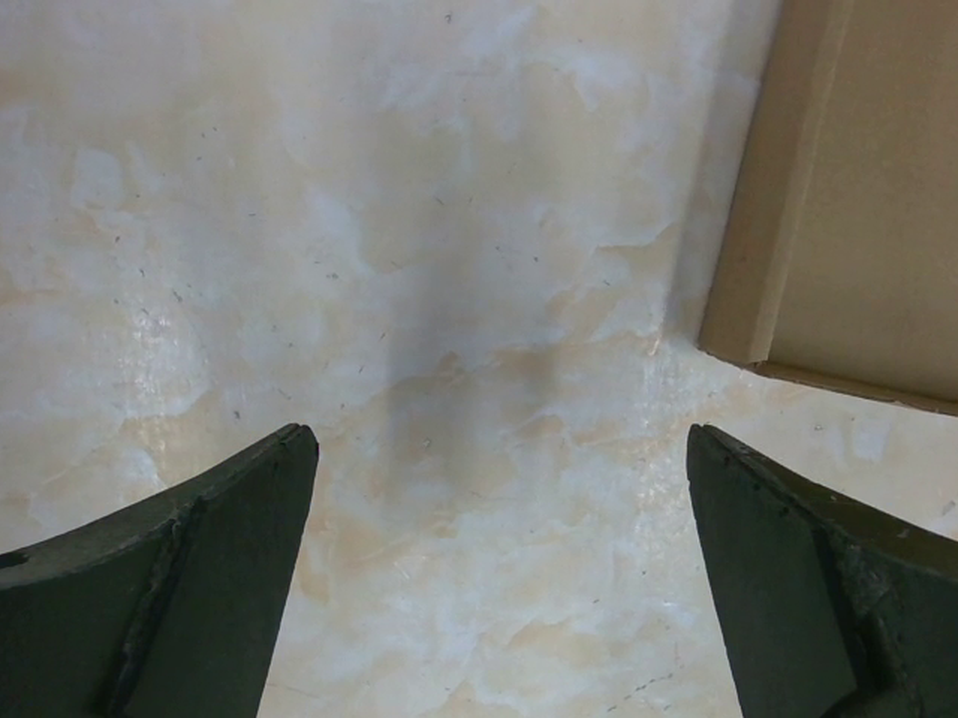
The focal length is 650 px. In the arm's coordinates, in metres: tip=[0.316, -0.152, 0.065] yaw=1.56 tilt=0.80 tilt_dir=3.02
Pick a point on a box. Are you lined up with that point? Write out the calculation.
Box: pixel (918, 284)
Where the gripper would land if it went straight down: (481, 409)
Error right in the image ≈ 0.143 m
Error up in the image ≈ 0.039 m
Image right, in the arm's axes = (cos(yaw), sin(yaw)) = (cos(1.56), sin(1.56)) = (0.011, 1.000)
Image up, in the arm's axes = (-sin(yaw), cos(yaw)) = (-1.000, 0.011)
Move = error right × image right + error up × image up = 0.143 × (0.011, 1.000) + 0.039 × (-1.000, 0.011) = (-0.037, 0.143) m
Target = tip + move = (0.316, -0.152) + (-0.037, 0.143) = (0.279, -0.009) m
Length of the move = √((-0.037)² + 0.143²) = 0.148 m
Lined up (within 0.02 m)? 0.148 ≥ 0.02, so no
